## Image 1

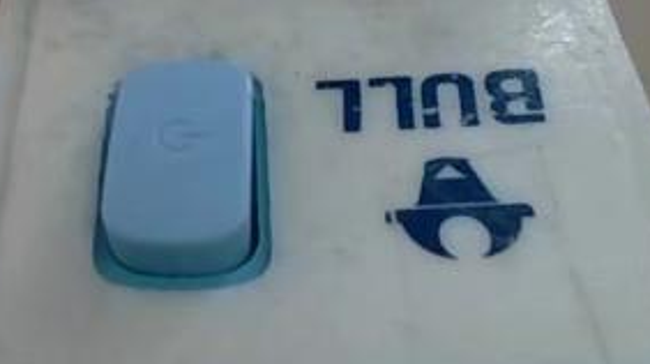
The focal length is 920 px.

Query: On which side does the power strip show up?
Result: Right
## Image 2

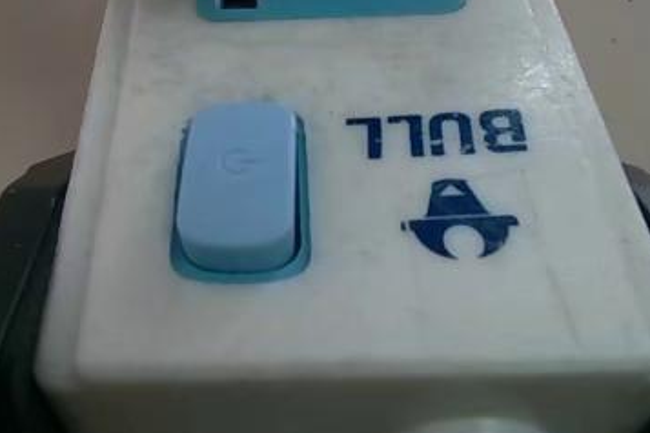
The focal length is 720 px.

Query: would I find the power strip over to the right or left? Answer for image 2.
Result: Right
